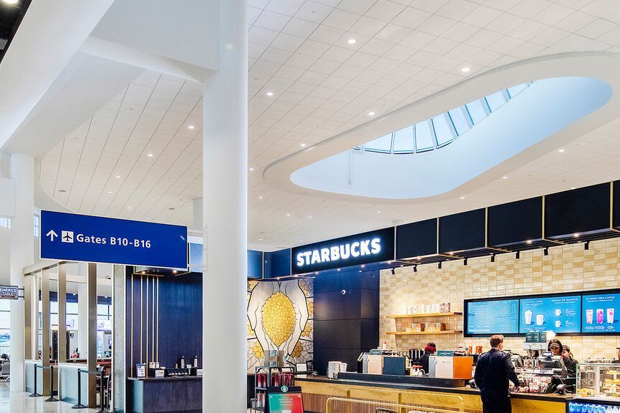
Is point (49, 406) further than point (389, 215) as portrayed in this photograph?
No

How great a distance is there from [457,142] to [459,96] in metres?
4.12

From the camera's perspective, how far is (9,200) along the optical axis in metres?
18.9

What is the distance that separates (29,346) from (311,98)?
11627mm

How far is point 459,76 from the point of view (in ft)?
34.8

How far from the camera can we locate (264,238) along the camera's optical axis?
2541 centimetres

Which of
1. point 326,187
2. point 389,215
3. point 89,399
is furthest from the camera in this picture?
point 389,215

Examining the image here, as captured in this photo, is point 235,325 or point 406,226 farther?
point 406,226

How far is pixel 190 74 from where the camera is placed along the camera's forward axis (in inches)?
349

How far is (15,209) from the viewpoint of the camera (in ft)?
55.7

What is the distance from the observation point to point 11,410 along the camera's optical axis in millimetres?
12869

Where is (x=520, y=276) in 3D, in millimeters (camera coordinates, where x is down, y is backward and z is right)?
(1657, -14803, 4961)

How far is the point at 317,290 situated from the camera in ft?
61.1

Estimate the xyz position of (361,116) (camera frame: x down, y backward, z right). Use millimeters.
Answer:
(-1723, -12398, 995)

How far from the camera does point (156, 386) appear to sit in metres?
11.3

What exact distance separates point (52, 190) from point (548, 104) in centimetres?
1507

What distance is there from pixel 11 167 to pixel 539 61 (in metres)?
13.2

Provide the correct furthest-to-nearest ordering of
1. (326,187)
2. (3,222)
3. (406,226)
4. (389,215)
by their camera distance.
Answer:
1. (3,222)
2. (389,215)
3. (326,187)
4. (406,226)

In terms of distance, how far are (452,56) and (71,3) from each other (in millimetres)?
6162

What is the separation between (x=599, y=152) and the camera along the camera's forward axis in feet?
43.1

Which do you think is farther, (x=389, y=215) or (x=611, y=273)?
(x=389, y=215)

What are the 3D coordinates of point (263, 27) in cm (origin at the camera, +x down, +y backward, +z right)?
(-255, -938, -65)

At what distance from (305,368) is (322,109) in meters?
6.99
